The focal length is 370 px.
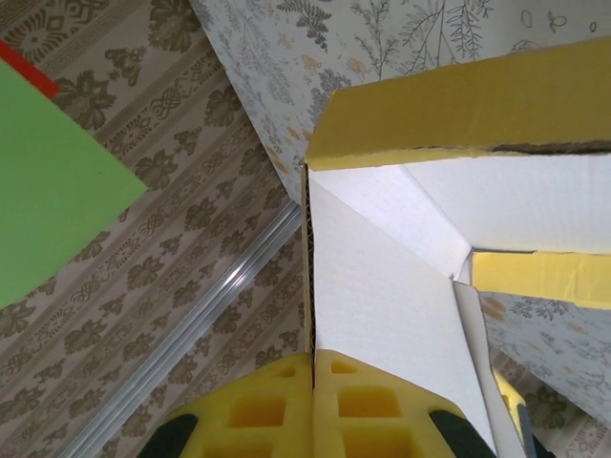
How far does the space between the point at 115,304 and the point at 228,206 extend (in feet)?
0.831

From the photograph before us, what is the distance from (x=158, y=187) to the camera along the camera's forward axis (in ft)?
1.775

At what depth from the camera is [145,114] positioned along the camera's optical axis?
0.458 metres

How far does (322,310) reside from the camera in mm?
122

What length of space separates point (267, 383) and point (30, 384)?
68.8 cm

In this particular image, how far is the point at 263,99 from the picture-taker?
472 mm

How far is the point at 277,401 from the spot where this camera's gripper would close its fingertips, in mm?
24

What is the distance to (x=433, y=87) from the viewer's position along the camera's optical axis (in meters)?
0.095

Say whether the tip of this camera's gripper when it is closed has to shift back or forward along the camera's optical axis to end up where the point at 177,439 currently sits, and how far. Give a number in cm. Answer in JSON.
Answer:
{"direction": "back", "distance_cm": 3.7}

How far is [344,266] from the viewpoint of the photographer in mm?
142

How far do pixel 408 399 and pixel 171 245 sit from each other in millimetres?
624

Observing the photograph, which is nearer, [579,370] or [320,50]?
[320,50]

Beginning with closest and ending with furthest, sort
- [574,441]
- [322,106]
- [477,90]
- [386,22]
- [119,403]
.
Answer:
1. [477,90]
2. [386,22]
3. [322,106]
4. [574,441]
5. [119,403]

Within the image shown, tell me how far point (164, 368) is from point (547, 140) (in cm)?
85.1

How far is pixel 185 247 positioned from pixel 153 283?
8.5 centimetres

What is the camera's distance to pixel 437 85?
9.5cm

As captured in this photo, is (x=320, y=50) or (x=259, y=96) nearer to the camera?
(x=320, y=50)

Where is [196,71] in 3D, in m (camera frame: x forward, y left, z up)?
(0.475, 0.144, 0.202)

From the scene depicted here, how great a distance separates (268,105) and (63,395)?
612 millimetres

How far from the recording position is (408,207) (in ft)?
0.618

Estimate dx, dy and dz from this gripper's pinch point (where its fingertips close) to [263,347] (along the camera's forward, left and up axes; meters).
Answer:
(0.680, 0.093, -0.212)

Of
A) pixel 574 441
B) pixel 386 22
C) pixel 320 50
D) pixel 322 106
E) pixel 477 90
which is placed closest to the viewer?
pixel 477 90

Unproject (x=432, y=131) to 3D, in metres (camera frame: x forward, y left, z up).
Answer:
(0.090, -0.030, 0.024)

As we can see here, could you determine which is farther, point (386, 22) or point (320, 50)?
point (320, 50)

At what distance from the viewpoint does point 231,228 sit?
29.29 inches

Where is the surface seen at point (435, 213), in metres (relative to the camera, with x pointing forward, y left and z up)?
(0.215, -0.074, 0.009)

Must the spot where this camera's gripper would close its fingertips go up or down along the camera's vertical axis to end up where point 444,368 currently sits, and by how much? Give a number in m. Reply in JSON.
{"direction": "down", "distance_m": 0.039}
